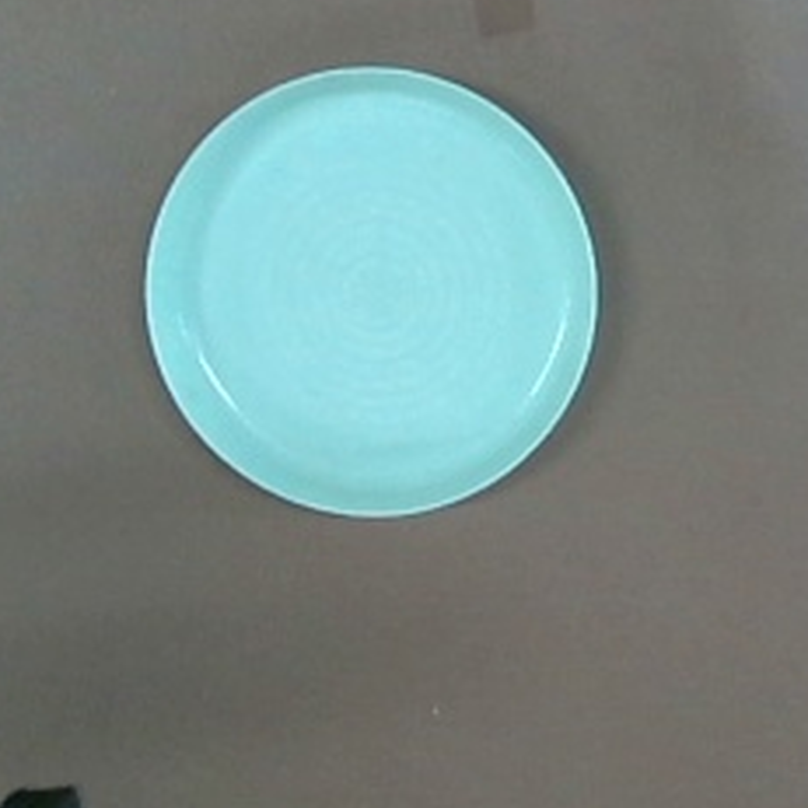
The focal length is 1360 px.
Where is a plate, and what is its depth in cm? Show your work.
Location: (369, 260)
Endpoints: (148, 292), (596, 292)
Span in pixels = 596 - 148 = 448 px
Actual span ~ 18.7 cm
Distance = focal length * actual span / span in pixels = 1360 * 18.7 / 448 = 56.8 cm
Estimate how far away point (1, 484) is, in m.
0.578
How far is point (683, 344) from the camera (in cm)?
57.7
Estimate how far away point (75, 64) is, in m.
0.564
